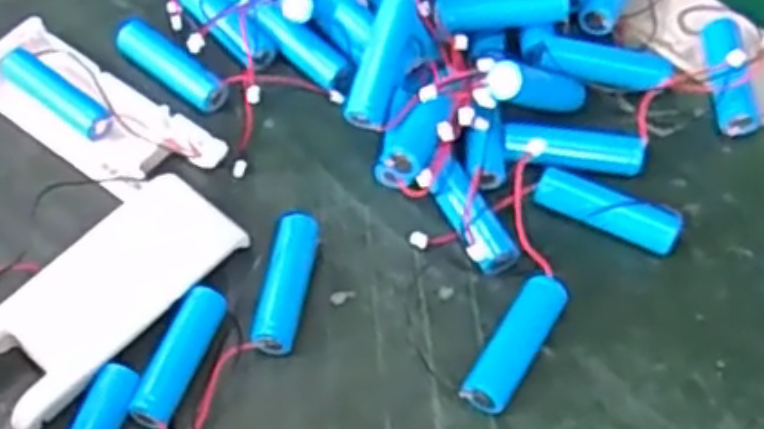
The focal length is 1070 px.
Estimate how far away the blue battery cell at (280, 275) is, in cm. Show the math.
Opposite edges: (303, 213), (267, 356)
Actual span ≈ 5.1 cm
Span in the image = sqrt((303 - 267)^2 + (356 - 213)^2) = 147 px
Distance = focal length * actual span / span in the image = 1070 * 5.1 / 147 = 37.1 cm
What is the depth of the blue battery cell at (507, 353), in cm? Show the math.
Opposite edges: (557, 278), (476, 411)
Actual span ≈ 5.2 cm
Span in the image = sqrt((557 - 476)^2 + (411 - 278)^2) = 156 px
Distance = focal length * actual span / span in the image = 1070 * 5.2 / 156 = 35.7 cm
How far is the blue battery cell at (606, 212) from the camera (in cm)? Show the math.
Opposite edges: (532, 184), (680, 241)
Actual span ≈ 5.7 cm
Span in the image = sqrt((680 - 532)^2 + (241 - 184)^2) = 159 px
Distance = focal length * actual span / span in the image = 1070 * 5.7 / 159 = 38.4 cm
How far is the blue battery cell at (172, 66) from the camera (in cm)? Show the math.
Opposite edges: (117, 26), (225, 107)
Actual span ≈ 5.3 cm
Span in the image = sqrt((225 - 117)^2 + (107 - 26)^2) = 135 px
Distance = focal length * actual span / span in the image = 1070 * 5.3 / 135 = 42.0 cm
